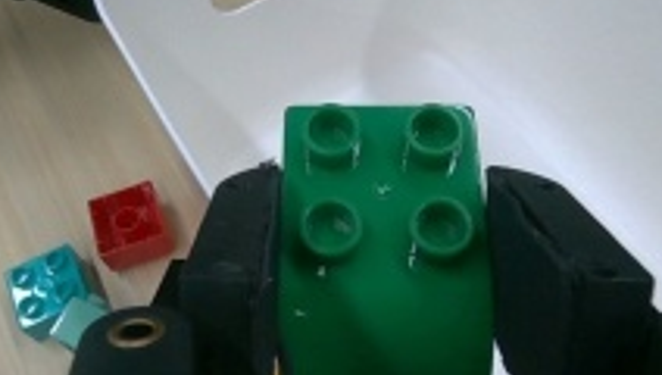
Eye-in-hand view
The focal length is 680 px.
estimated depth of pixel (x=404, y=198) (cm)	11
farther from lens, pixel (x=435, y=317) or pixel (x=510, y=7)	pixel (x=510, y=7)
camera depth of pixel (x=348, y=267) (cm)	10
